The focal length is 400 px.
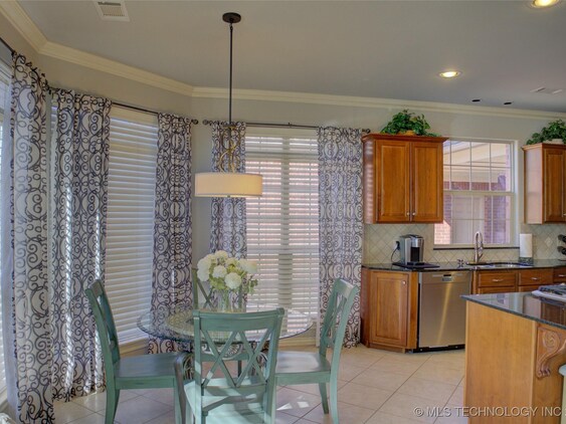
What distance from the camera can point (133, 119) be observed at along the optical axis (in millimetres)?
3670

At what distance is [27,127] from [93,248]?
1.09 meters

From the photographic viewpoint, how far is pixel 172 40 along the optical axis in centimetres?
305

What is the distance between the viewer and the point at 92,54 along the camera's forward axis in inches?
129

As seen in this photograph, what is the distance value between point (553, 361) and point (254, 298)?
2.77 metres

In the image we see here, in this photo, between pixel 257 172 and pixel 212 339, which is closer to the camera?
pixel 212 339

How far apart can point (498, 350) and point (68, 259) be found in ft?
10.2

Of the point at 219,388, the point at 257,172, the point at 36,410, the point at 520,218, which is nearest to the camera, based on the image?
the point at 219,388

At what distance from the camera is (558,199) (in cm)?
500

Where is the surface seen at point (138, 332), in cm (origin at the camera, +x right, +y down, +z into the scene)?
(-139, 115, 378)

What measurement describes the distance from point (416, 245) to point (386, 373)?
1493 millimetres

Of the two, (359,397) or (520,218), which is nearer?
(359,397)

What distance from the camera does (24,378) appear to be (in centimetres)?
254

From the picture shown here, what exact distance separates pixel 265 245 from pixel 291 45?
6.91ft

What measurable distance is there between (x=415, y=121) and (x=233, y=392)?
366 cm

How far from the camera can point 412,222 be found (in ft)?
14.8

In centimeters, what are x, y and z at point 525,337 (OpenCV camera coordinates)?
(134, 69, 224)

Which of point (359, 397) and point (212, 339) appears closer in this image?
point (212, 339)

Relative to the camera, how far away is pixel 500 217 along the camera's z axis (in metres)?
5.22

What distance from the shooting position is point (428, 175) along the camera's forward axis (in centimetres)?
455

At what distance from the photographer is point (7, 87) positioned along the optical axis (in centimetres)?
256

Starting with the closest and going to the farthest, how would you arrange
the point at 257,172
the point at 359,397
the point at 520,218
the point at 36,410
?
the point at 36,410 → the point at 359,397 → the point at 257,172 → the point at 520,218

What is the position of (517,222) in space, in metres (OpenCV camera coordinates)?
(3.01, 0.14, 5.20)
